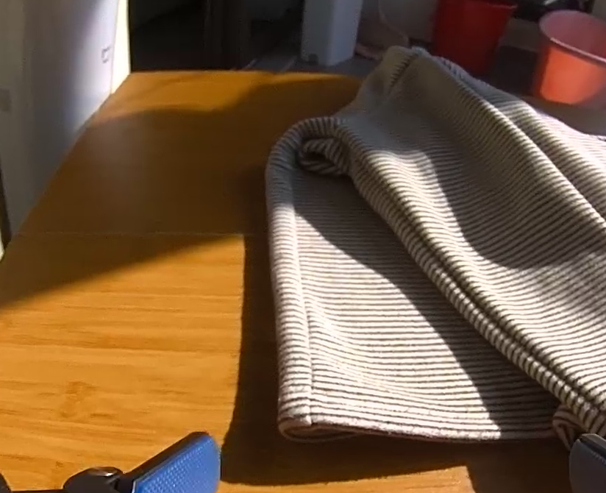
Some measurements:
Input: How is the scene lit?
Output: Bright sunlight with strong, dark shadows
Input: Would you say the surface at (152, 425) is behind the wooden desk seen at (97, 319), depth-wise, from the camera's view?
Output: No.
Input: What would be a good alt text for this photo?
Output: A striped piece of fabric lies loosely folded on a sunlit wooden table, with gripper tips at the bottom edge.
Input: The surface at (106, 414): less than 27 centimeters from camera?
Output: Yes.
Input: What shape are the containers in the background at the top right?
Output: They are round and open-topped, like buckets or cups.
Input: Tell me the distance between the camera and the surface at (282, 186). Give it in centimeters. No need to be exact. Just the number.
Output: 32
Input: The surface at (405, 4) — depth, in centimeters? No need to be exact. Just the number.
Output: 227
